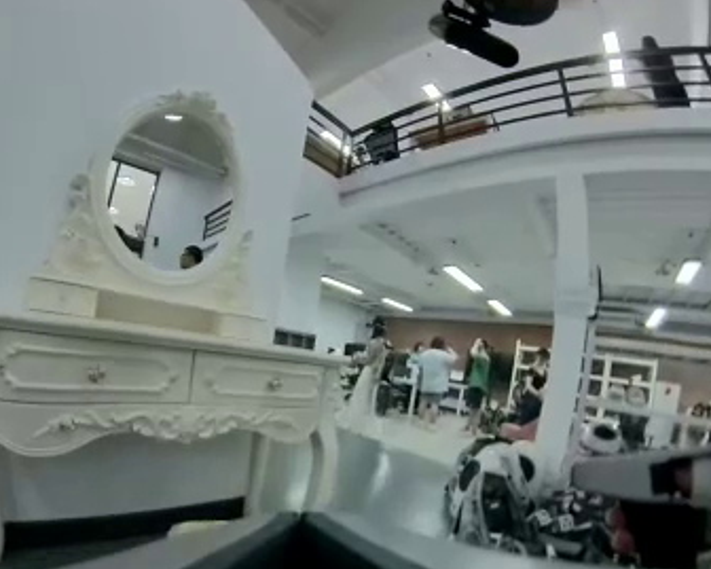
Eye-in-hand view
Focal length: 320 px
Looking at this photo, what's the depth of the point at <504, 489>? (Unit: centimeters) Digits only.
117.5
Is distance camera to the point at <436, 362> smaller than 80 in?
No.
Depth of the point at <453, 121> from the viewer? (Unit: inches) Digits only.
129.7
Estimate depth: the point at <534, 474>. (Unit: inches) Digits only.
62.2
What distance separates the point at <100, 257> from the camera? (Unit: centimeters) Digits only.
73.9
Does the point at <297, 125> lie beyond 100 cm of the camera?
Yes.
